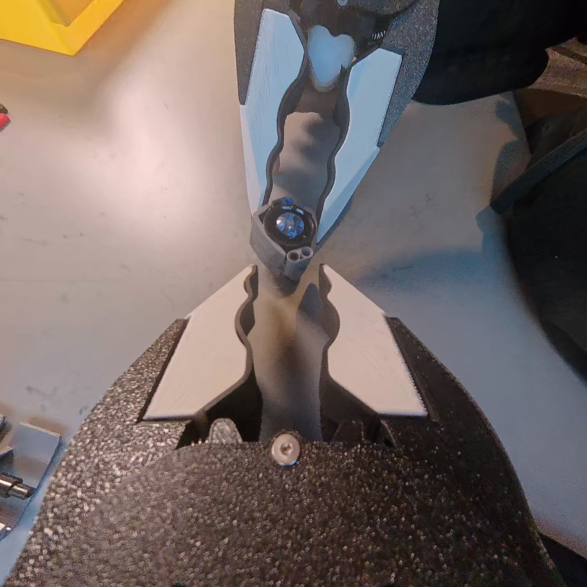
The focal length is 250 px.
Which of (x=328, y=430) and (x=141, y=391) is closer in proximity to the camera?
(x=141, y=391)

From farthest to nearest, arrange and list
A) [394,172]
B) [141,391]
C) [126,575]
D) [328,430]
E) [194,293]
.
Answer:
[394,172] → [194,293] → [328,430] → [141,391] → [126,575]

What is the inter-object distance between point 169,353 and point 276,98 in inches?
5.42

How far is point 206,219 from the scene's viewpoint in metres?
0.182

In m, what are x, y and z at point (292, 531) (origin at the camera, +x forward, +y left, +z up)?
(0.041, 0.000, -0.040)

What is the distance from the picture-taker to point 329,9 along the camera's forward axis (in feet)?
0.395

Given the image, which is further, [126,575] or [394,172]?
[394,172]

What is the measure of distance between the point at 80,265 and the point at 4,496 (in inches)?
4.81

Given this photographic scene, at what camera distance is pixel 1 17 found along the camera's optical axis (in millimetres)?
207

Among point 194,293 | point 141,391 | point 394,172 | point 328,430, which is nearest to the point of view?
point 141,391

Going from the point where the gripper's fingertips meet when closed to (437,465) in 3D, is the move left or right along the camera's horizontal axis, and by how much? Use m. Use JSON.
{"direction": "right", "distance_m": 0.031}

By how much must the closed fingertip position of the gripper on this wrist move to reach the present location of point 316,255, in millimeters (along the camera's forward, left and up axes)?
(26, -17, 13)

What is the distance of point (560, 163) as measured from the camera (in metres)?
0.150

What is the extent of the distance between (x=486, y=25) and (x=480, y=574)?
0.354 m

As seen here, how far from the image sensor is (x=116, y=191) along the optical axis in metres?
0.184

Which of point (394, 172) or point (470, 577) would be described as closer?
point (470, 577)

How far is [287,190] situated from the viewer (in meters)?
0.196

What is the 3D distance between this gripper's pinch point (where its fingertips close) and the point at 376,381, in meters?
0.094

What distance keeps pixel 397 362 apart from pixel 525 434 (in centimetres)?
14.3

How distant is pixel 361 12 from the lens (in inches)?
4.67

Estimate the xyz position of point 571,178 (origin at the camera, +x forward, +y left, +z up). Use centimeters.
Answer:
(14.6, -16.5, 6.8)

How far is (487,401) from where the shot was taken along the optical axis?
0.153 meters

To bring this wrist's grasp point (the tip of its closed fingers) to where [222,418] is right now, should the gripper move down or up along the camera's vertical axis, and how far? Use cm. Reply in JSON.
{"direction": "down", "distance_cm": 4.5}

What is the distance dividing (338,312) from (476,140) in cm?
25.1

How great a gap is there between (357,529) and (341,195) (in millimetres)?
146

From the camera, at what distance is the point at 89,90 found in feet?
0.708

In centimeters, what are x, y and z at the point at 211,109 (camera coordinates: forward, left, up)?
(21.9, 7.3, 16.4)
